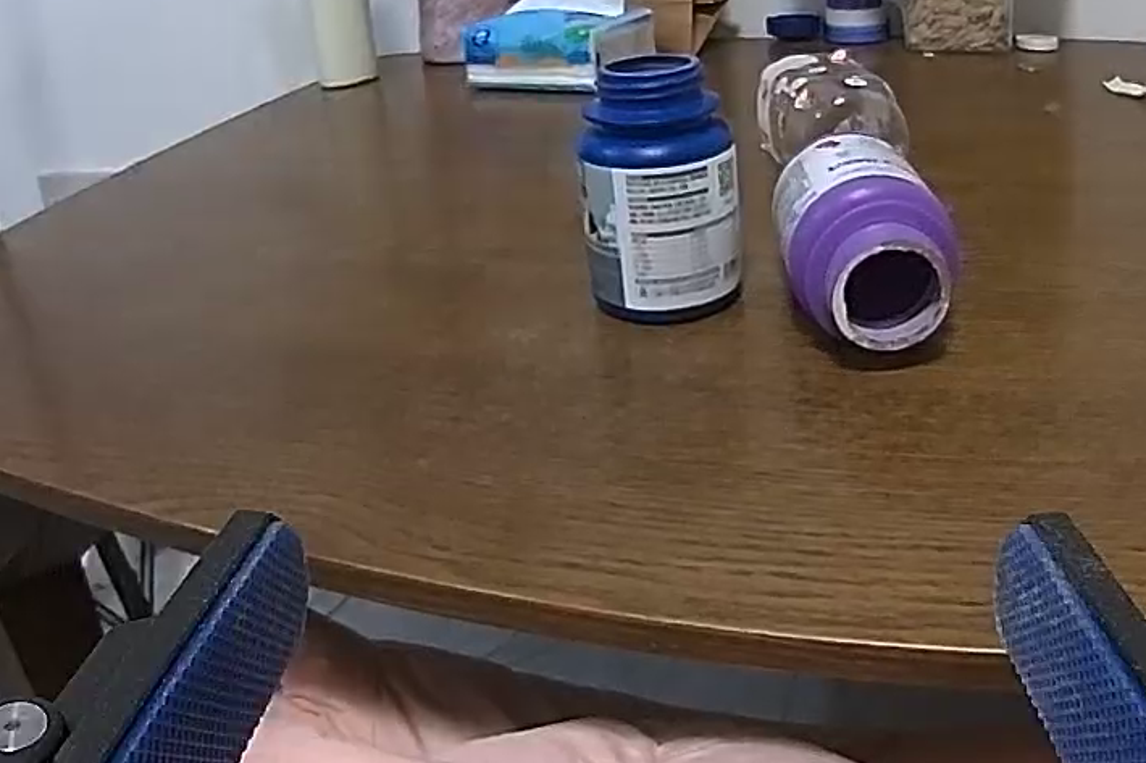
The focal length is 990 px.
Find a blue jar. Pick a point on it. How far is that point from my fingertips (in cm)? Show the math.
Where the fingertips would meet: at (660, 517), depth ≈ 12.9 cm
Blue jar: at (652, 150), depth ≈ 37.4 cm
Ahead = object depth − fingertip depth = 37.4 − 12.9 = 24.5 cm
Right of the fingertips ≈ -0.1 cm
Down from the fingertips ≈ -7.2 cm
Distance = √(ahead² + right² + down²) = √(24.5² + (-0.1)² + (-7.2)²) = 25.5 cm
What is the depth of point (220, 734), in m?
0.08
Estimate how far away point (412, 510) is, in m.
0.29
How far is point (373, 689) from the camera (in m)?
0.40
